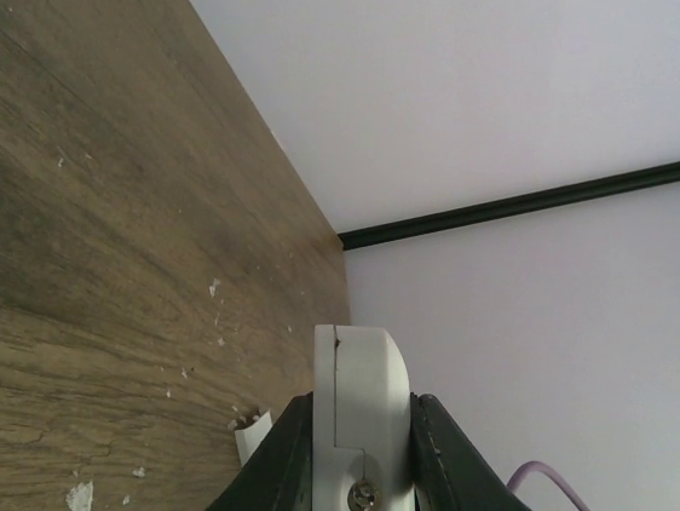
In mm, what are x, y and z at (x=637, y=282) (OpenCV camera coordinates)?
(537, 49, 828)

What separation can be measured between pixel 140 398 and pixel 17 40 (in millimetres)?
208

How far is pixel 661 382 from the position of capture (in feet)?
2.464

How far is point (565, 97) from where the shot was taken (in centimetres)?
70.1

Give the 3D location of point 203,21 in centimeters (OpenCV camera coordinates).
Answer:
(-15.5, -26.7, 54.2)

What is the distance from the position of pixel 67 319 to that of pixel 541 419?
2.476 ft

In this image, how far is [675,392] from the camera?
2.423 feet

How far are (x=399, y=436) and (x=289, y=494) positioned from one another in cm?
2.4

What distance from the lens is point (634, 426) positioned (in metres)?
0.736

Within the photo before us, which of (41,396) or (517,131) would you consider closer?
(41,396)

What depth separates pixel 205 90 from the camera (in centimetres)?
47.2

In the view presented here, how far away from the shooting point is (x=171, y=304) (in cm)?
34.0

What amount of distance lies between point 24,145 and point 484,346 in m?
0.777

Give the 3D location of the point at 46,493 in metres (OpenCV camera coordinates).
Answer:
(-0.131, 0.106, 0.216)

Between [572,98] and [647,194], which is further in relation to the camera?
[647,194]

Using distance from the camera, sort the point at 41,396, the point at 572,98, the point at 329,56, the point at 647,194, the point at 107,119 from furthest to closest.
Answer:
1. the point at 647,194
2. the point at 572,98
3. the point at 329,56
4. the point at 107,119
5. the point at 41,396

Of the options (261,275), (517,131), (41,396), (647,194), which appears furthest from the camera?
(647,194)

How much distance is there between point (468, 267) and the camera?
930mm

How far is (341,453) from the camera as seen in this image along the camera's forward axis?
81 millimetres

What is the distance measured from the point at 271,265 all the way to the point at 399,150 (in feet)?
1.133

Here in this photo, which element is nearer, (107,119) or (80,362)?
(80,362)

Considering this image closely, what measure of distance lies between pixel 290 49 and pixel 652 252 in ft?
2.397

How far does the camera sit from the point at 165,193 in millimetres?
363
